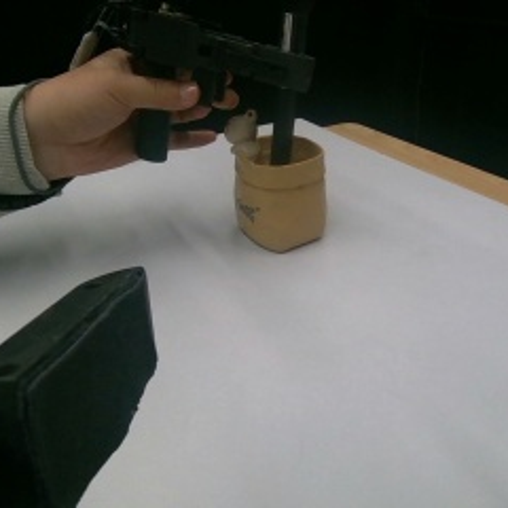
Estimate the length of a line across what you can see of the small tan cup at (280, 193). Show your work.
Real span ≈ 7.3 cm
Endpoints: (236, 193), (324, 193)
Apparent span = 324 - 236 = 88 px
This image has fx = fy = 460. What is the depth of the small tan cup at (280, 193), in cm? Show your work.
Depth = focal length × real span / apparent span = 460 × 7.3 / 88 = 38.2 cm
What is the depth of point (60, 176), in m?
0.353
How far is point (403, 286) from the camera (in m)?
0.345
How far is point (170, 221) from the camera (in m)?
0.435
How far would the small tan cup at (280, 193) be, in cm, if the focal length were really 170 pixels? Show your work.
Depth = focal length × real span / apparent span = 170 × 7.3 / 88 = 14.1 cm
